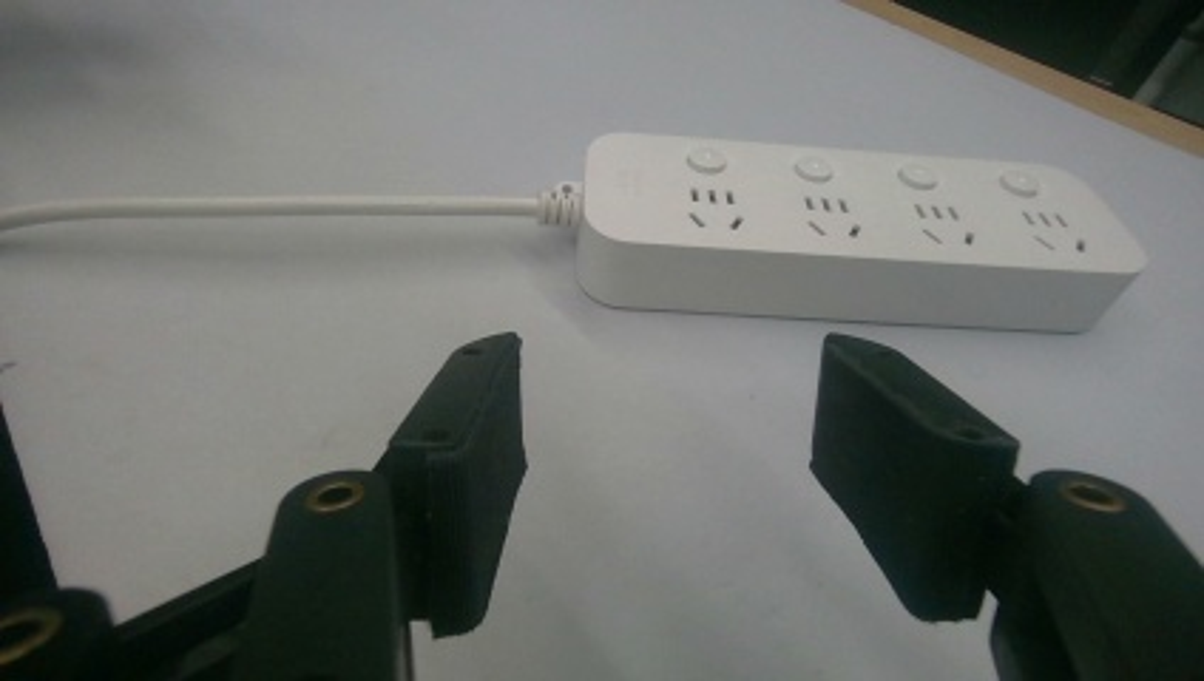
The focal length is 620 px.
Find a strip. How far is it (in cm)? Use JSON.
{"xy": [864, 234], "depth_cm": 21.2}
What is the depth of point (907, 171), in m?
0.238
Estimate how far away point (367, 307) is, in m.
0.213
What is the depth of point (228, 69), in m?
0.311
